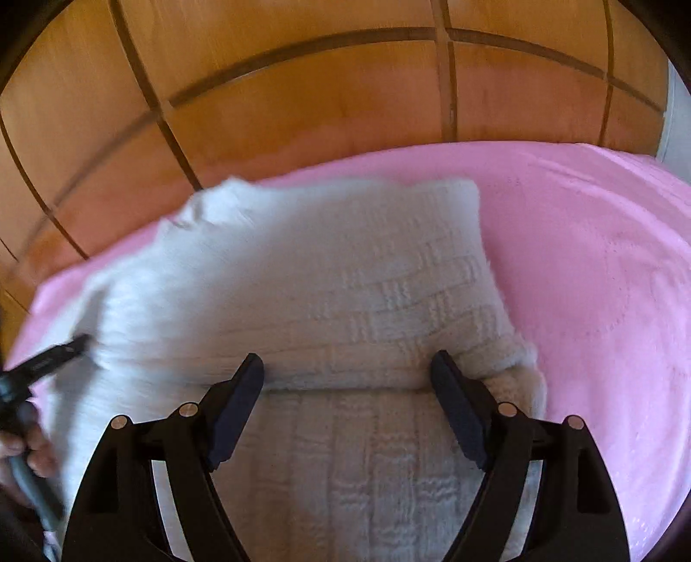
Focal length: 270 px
**Question:** Give an estimate of the distance between the spot at pixel [483, 287] and the spot at pixel [556, 394]. (in cm) Leave out the unit.
**Answer:** 7.9

**Question:** How far off is the spot at pixel [372, 357] from the spot at pixel [423, 323]? (in cm) Leave out the unit.
**Answer:** 2.9

**Question:** Check: the spot at pixel [556, 394] nearer than 8 cm to camera? Reply YES or NO.
**Answer:** NO

**Question:** What's nearer the camera in this picture, the spot at pixel [439, 100] or the spot at pixel [372, 357]?
**Answer:** spot at pixel [372, 357]

**Question:** Does the spot at pixel [231, 221] lie farther from the camera than the spot at pixel [483, 287]? Reply YES or NO.
**Answer:** YES

**Question:** Has the spot at pixel [423, 323] got more than 20 cm of space between it and the camera? Reply YES or NO.
**Answer:** NO

**Question:** Find the depth of the spot at pixel [421, 263]. (in cm) Leave out the unit.
**Answer:** 14.1

